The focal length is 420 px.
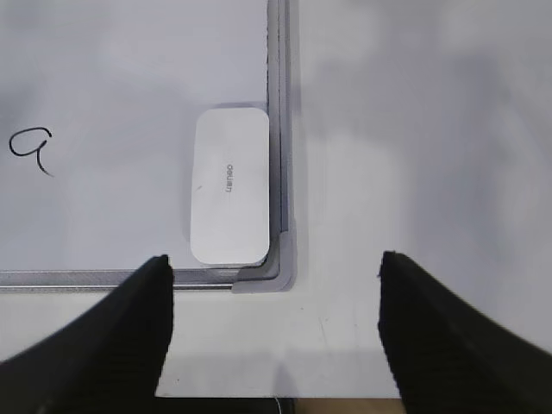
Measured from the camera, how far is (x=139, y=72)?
411 mm

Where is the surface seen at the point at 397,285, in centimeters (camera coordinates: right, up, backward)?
(2.9, -2.3, -10.3)

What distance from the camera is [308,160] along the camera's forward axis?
37.9 centimetres

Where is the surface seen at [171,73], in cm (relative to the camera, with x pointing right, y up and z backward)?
(-10.3, 11.3, -40.8)

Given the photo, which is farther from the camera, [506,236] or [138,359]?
[506,236]

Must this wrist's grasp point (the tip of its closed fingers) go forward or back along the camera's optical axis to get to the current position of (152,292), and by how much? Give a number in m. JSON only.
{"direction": "back", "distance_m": 0.020}

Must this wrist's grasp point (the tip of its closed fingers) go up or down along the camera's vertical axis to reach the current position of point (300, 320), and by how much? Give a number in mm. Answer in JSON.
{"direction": "down", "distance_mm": 78}

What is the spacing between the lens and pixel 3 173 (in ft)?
1.263

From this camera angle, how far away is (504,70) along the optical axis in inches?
15.50

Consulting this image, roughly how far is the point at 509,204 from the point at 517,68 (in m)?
0.133

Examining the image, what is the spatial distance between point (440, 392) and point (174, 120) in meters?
0.351

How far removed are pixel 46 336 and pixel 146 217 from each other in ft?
0.406

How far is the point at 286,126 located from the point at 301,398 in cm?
22.5

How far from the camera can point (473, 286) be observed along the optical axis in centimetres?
34.0

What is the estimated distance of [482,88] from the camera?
390 millimetres

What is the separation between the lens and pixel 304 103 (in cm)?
39.6

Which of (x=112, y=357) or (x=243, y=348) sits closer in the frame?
(x=112, y=357)

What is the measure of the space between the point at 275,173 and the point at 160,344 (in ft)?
0.874

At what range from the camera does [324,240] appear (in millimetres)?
358

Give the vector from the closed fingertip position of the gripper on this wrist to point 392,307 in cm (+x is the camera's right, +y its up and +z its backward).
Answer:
(3.0, -0.4, 1.4)

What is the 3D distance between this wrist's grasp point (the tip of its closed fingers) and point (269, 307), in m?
0.234

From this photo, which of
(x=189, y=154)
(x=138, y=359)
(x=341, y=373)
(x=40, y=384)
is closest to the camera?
(x=40, y=384)

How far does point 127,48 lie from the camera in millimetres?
421

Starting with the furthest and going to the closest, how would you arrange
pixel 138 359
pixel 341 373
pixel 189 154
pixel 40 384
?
pixel 189 154 → pixel 341 373 → pixel 138 359 → pixel 40 384

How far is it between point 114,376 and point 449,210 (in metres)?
0.329

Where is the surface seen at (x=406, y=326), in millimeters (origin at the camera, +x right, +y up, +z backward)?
(30, -31, -98)
